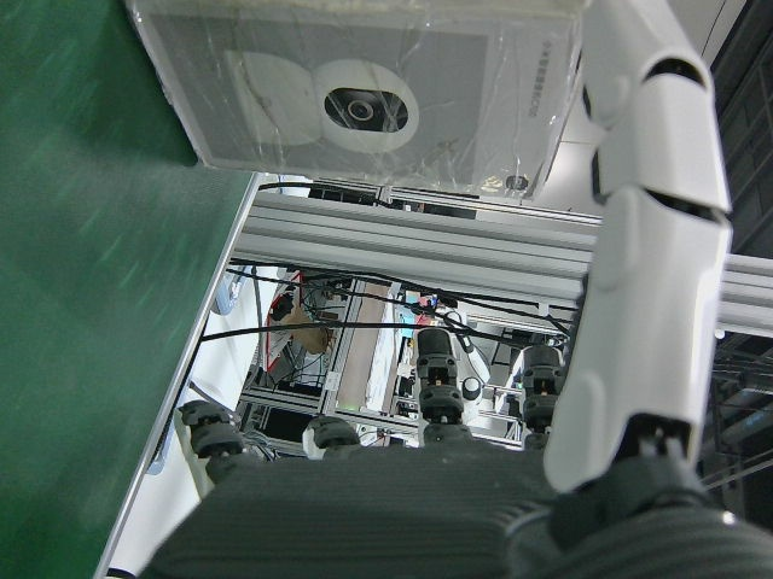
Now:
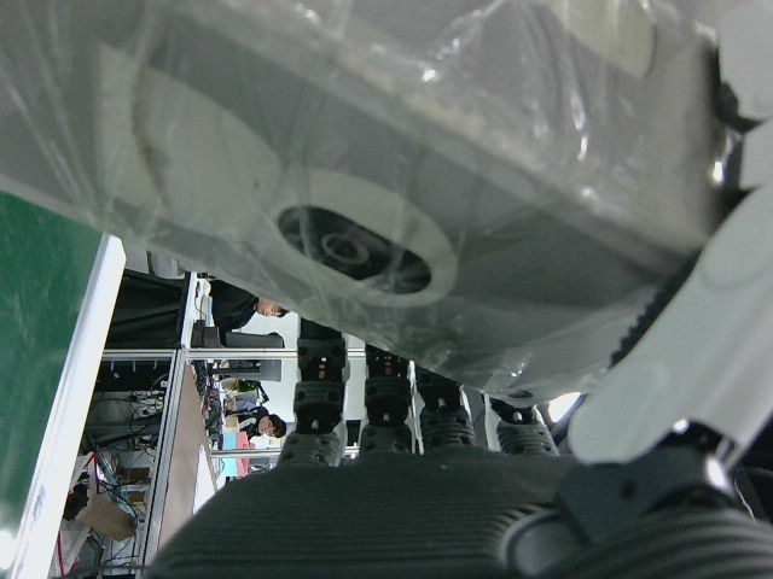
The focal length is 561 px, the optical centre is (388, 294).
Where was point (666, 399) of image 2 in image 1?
moved
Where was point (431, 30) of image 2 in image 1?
out of view
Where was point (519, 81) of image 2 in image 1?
out of view
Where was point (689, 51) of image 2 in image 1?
out of view
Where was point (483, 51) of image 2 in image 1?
out of view
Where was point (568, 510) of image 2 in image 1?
on the gripper
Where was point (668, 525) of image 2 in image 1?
on the gripper
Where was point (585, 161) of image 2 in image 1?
out of view
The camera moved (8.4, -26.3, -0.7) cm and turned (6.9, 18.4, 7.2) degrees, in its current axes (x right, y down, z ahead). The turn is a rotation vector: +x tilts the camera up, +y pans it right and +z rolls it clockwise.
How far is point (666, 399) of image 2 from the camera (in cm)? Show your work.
In image 1: it moved, so can't triangulate
Estimated depth ≈ 7.8 cm
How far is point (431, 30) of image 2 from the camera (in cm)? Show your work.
In image 1: out of view, so can't triangulate
Estimated depth ≈ 10.0 cm
